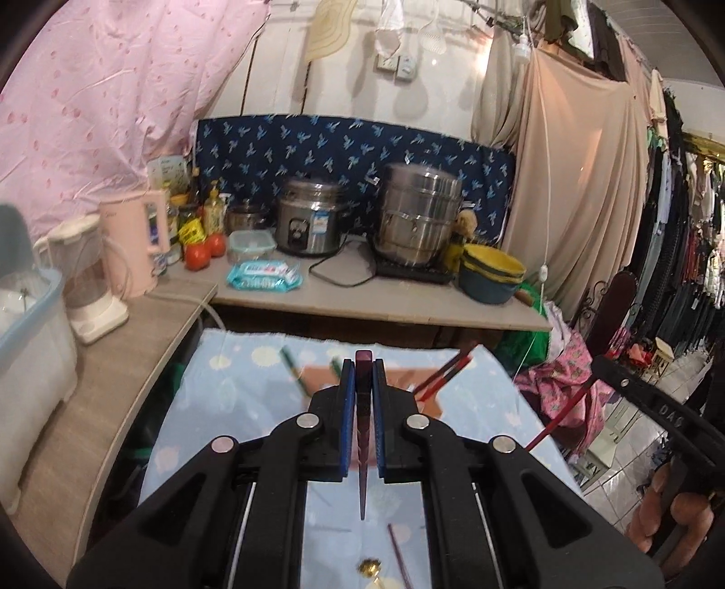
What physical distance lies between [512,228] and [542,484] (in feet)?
4.187

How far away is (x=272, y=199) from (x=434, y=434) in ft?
4.016

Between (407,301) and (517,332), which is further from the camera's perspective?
(517,332)

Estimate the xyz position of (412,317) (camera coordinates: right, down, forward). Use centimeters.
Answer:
(13.0, 6.3, 72.5)

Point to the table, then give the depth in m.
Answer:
[236, 385], 0.426 m

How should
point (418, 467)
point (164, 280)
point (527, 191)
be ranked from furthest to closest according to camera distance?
1. point (527, 191)
2. point (164, 280)
3. point (418, 467)

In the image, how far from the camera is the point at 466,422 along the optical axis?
447mm

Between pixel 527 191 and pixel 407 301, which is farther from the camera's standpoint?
pixel 527 191

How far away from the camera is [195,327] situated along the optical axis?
58.1cm

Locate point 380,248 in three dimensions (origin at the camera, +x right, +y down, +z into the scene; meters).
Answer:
(0.059, -0.155, 0.940)

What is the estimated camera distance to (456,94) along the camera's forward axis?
1.033 metres

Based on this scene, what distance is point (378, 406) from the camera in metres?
0.095

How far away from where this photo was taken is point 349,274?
88.8cm

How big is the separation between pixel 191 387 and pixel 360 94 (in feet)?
4.105

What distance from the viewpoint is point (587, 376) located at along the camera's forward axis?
83.5 centimetres

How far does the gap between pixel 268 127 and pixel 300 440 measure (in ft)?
3.952

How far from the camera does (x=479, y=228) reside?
1133mm

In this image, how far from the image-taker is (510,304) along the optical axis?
0.912m
